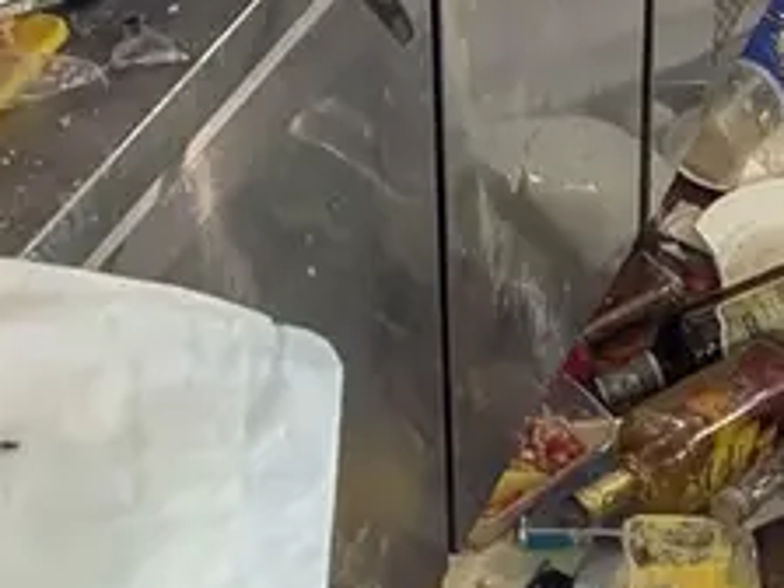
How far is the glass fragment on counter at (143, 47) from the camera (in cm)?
101.4
